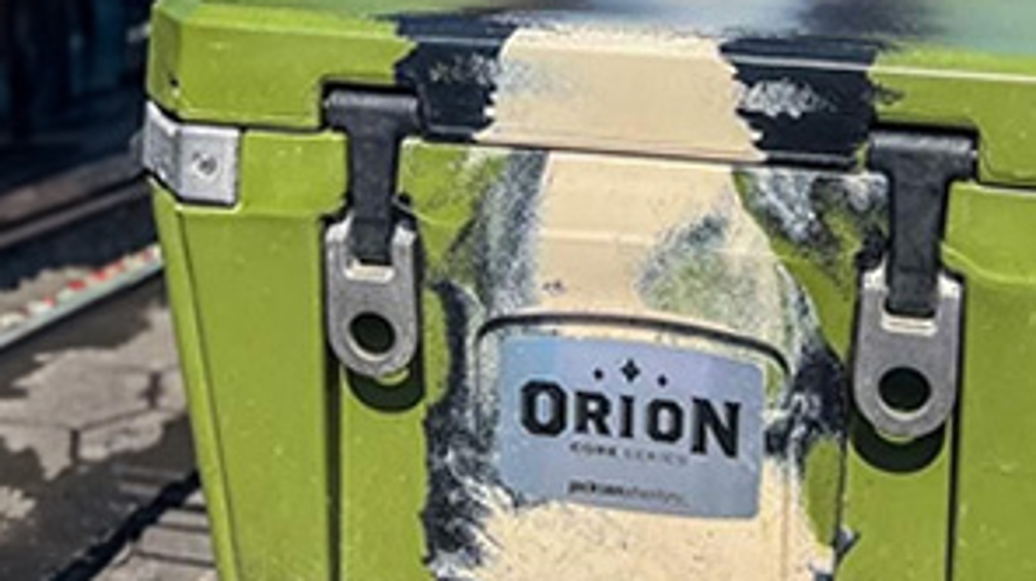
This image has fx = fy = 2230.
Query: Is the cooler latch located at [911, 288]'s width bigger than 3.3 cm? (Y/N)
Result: Y
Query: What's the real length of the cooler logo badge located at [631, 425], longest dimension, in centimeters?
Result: 15.1 cm
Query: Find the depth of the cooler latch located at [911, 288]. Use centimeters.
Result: 122.0 cm
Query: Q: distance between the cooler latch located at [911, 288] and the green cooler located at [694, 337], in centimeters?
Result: 12.8 cm
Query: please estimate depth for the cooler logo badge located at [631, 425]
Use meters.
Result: 1.277 m
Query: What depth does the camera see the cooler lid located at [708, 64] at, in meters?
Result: 1.224 m
